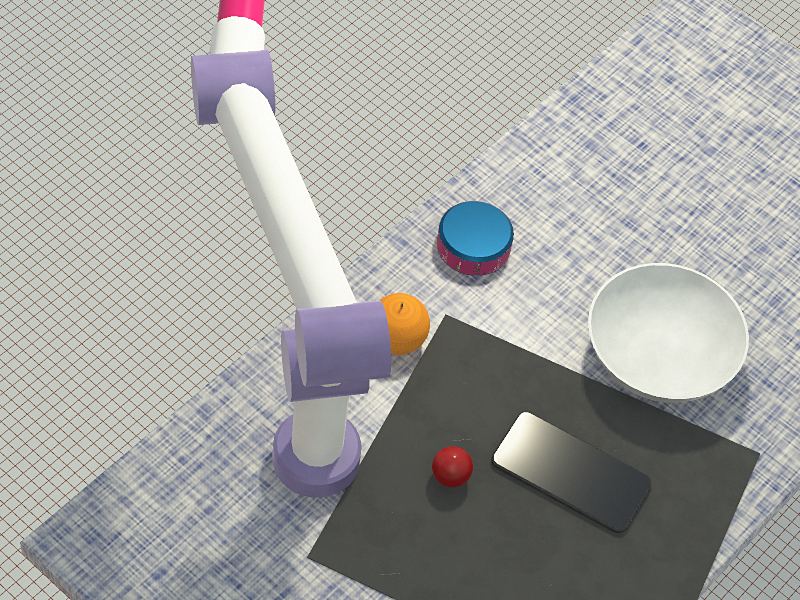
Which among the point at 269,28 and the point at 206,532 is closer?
the point at 206,532

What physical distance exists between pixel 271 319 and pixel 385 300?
2.735ft

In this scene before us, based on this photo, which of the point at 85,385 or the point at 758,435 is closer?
the point at 758,435

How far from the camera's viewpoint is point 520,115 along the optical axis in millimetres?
3180

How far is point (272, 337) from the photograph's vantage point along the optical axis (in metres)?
2.136

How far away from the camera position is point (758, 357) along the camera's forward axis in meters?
2.172

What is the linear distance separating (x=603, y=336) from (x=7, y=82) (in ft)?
4.469

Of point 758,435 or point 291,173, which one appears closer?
point 291,173

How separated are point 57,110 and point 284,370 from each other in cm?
133.3

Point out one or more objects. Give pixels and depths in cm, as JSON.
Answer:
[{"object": "bowl", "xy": [668, 332], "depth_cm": 217.6}, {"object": "can", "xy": [475, 238], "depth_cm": 218.9}]

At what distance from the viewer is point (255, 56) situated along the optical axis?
6.316 feet

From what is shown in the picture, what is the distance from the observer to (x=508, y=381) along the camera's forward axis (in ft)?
6.976

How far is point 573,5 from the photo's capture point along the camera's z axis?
3.324 m

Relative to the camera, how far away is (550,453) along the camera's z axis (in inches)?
81.51

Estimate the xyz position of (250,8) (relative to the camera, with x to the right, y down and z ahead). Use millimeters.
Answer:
(-151, -295, 1976)

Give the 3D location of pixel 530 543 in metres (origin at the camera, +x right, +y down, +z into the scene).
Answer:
(0.135, 0.252, 2.018)

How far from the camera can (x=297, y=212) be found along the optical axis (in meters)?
1.809

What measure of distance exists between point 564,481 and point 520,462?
5.0 centimetres
